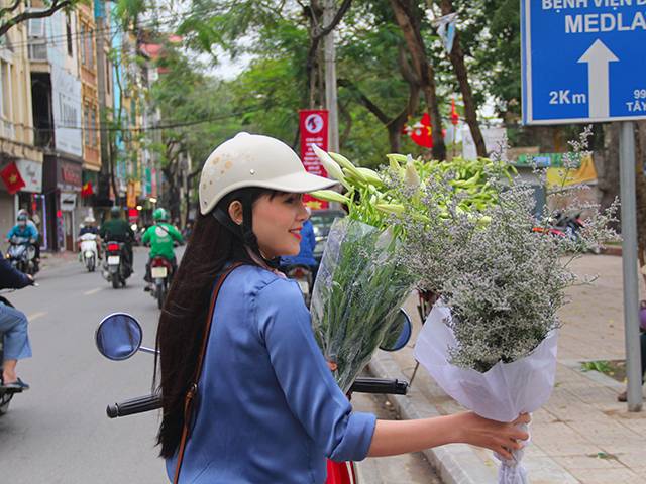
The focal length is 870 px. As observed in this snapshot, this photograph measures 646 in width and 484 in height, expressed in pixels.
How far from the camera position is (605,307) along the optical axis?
1349cm

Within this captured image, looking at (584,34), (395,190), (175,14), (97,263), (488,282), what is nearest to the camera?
(488,282)

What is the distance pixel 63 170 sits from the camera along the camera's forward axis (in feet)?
122

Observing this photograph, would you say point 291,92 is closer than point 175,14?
No

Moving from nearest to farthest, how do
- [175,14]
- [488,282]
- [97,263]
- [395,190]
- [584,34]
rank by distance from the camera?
[488,282]
[395,190]
[584,34]
[175,14]
[97,263]

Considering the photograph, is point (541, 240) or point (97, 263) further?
point (97, 263)

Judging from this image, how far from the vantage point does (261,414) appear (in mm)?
1979

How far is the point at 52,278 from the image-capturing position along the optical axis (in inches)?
853

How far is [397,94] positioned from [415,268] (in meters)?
22.0

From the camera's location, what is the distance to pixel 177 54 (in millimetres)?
22797

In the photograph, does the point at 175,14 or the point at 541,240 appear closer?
the point at 541,240

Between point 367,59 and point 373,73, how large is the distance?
2.35m

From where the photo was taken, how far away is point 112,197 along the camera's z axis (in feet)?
160

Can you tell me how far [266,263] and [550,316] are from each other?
2.28 ft

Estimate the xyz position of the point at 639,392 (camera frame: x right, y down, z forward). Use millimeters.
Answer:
(2235, 1066, 6164)

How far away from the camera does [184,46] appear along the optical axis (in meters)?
18.3

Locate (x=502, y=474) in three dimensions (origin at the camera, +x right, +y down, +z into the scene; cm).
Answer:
(44, 57, 214)

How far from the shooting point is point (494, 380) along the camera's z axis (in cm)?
193

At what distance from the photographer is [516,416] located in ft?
6.57

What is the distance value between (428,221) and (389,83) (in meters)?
21.3

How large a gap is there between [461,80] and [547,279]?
1030cm

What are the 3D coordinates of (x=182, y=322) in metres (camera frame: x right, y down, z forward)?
(-0.34, 0.19, 2.11)

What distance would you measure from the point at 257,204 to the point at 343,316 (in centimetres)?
52
